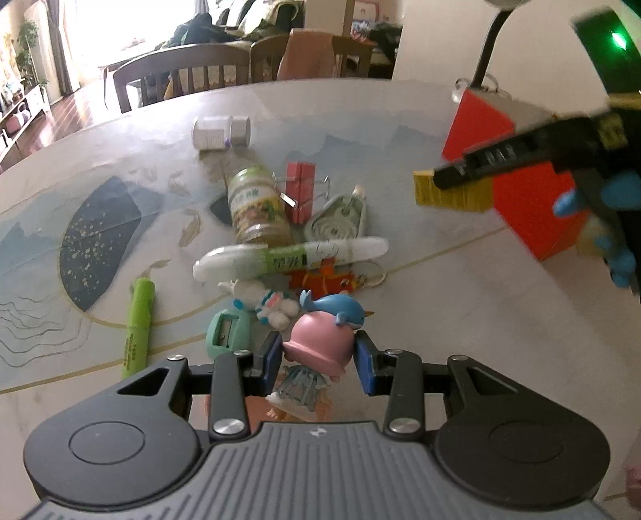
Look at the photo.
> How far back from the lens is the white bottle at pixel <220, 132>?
30.7 cm
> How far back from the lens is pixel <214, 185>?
29.0 cm
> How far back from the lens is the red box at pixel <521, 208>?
27.5 cm
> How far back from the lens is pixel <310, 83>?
50.5 cm
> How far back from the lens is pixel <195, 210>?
26.6 cm
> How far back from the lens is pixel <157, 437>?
5.2 cm
